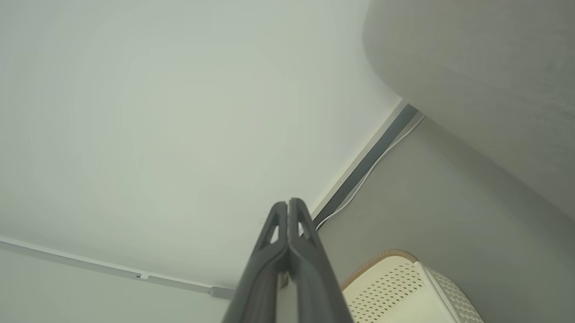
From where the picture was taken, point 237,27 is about 23.8 inches away.
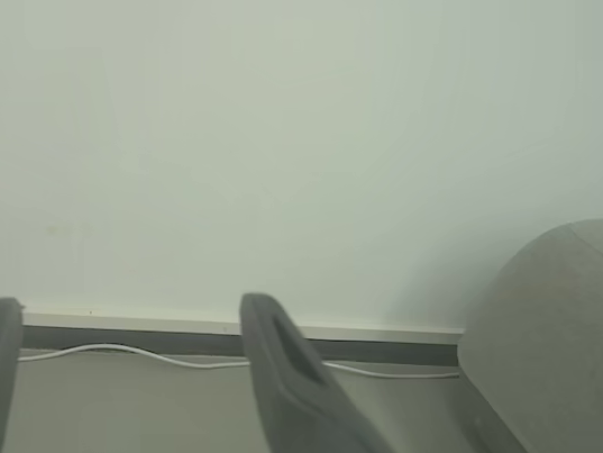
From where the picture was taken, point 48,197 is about 27.4 inches away.
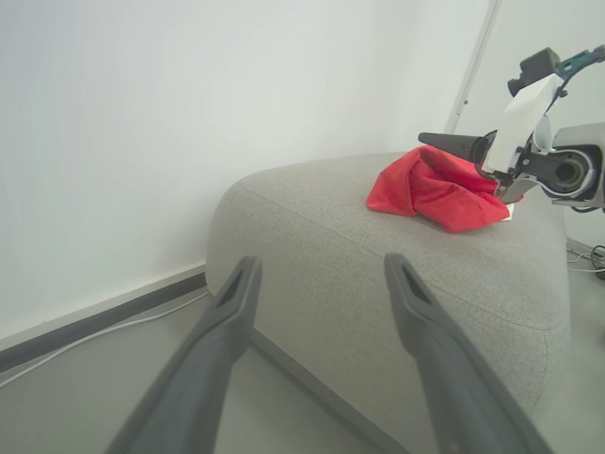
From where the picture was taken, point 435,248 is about 15.1 inches away.
